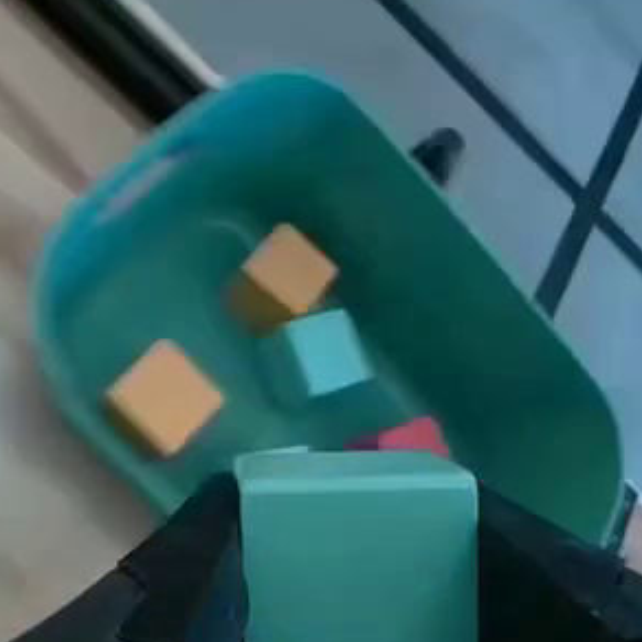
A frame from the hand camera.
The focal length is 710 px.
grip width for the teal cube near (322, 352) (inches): 1.6
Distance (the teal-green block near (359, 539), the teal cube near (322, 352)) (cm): 19.6
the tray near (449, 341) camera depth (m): 0.300
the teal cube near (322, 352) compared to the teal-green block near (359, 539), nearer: teal-green block
